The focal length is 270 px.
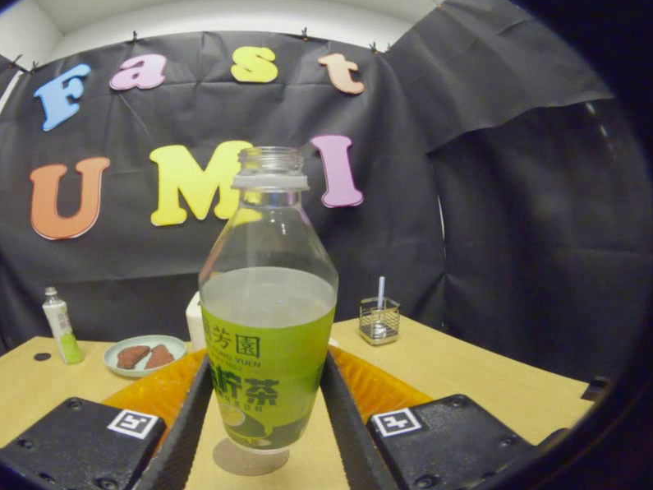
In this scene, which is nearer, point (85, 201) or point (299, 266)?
point (299, 266)

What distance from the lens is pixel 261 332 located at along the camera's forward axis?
0.290 ft

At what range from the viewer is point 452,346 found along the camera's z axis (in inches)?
19.04

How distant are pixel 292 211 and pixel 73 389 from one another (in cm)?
55.4

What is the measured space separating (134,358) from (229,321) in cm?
54.5

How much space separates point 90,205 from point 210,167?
0.405 meters

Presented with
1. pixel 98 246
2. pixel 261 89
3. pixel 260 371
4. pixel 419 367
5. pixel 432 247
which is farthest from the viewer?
pixel 432 247

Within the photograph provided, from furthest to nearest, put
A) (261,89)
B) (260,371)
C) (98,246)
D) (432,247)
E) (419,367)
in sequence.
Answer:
1. (432,247)
2. (261,89)
3. (98,246)
4. (419,367)
5. (260,371)

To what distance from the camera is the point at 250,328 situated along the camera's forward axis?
0.289 feet

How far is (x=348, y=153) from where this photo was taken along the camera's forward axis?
87.6cm

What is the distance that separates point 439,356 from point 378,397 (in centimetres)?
45.7

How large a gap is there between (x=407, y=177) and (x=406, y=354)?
74.0 centimetres

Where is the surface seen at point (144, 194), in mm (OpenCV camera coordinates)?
(-520, -174, 623)

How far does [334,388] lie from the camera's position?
0.343 feet

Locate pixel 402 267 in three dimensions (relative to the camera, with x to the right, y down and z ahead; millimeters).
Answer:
(280, 92, 943)

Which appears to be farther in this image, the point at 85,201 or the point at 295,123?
the point at 295,123

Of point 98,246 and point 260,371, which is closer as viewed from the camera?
point 260,371

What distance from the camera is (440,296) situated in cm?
102.6

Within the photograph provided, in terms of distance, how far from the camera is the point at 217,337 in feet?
0.304

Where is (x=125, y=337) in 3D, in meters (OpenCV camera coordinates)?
(-0.567, 0.319, 0.559)

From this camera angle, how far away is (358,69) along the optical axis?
36.78 inches

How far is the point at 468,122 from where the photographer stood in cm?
79.3

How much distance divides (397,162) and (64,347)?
1224 mm
